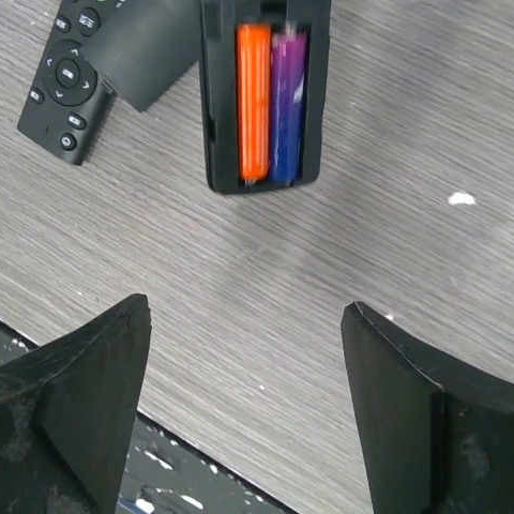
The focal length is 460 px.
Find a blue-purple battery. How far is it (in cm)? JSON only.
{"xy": [290, 42], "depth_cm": 12.5}
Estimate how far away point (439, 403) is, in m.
0.073
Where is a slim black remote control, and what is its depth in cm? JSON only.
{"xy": [70, 95], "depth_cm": 22.0}
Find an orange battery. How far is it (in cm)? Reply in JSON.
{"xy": [253, 32], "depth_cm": 12.0}
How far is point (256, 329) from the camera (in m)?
0.241
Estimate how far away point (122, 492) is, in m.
0.288
